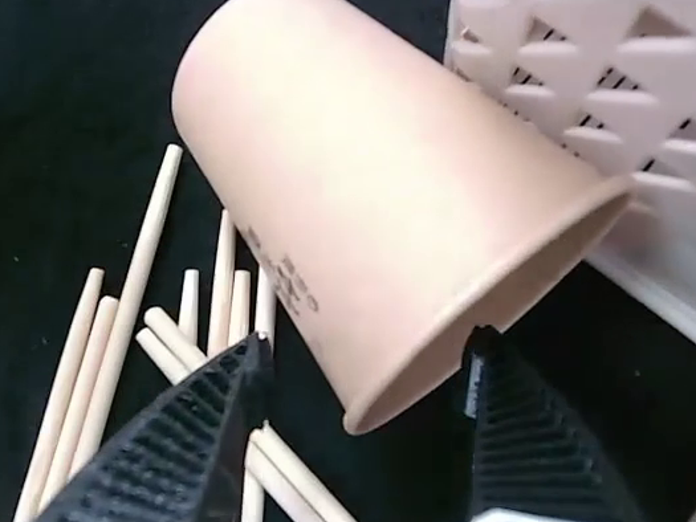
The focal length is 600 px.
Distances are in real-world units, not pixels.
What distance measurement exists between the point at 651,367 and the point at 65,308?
16.3 cm

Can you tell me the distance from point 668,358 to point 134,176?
158 mm

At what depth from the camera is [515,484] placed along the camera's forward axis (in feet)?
0.284

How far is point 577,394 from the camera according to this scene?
0.519 ft

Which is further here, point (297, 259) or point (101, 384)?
point (101, 384)

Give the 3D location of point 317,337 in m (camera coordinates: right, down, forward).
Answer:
(-0.006, 0.015, 0.117)

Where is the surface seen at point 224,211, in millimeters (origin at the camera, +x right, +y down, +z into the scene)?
(-36, -15, 176)

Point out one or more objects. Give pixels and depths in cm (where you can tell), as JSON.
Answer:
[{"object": "cream lattice plastic basket", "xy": [617, 70]}, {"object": "tan paper cup", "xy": [366, 188], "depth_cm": 10.8}]

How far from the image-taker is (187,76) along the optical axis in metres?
0.140

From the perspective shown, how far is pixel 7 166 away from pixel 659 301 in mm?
195

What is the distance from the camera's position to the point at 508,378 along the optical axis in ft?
0.362

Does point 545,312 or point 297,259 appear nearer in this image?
point 297,259

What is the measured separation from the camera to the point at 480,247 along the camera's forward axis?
0.097 metres

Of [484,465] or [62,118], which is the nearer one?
[484,465]

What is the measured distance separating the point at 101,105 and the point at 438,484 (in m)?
0.152

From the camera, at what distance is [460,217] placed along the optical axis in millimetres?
100

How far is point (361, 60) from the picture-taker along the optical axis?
122 mm

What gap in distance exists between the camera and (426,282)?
9.8cm
